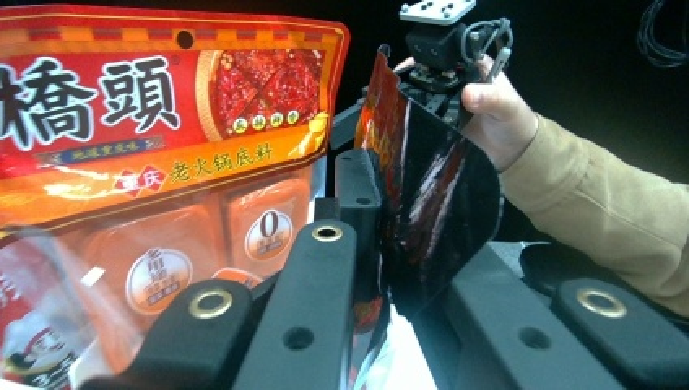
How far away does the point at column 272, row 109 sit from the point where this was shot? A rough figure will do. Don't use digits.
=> Twenty centimetres
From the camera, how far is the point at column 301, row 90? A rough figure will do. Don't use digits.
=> Twenty-one centimetres
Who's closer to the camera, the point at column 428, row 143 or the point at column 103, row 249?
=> The point at column 428, row 143
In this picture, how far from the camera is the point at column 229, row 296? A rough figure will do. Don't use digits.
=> Six centimetres
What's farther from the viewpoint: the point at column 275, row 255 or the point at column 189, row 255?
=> The point at column 275, row 255
